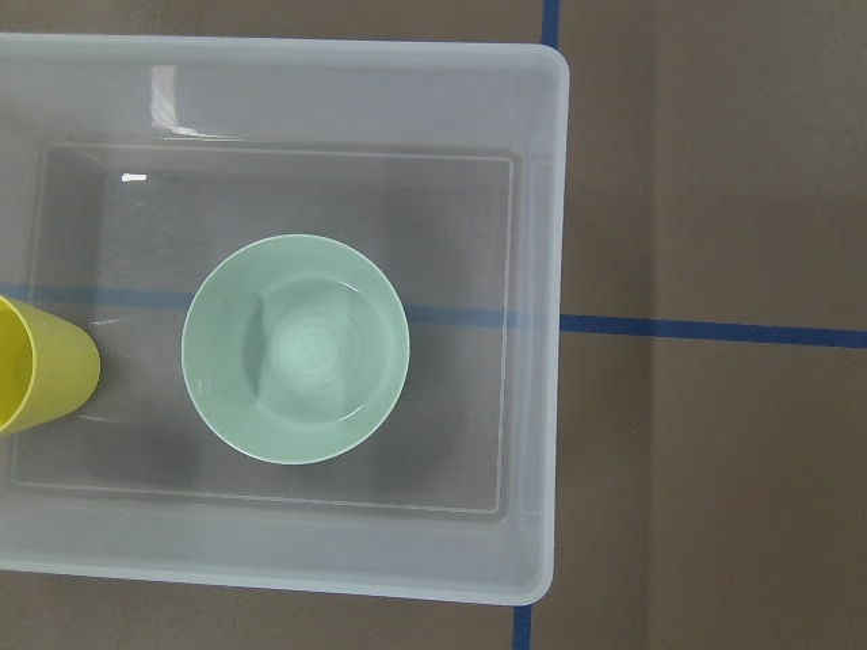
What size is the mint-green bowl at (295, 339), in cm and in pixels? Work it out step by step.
Real span ≈ 12.1 cm
Edges: (295, 234), (295, 463)
Apparent span = 463 − 234 = 229 px
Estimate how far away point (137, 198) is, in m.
0.385
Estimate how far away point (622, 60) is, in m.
0.380
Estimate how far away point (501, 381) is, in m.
0.367
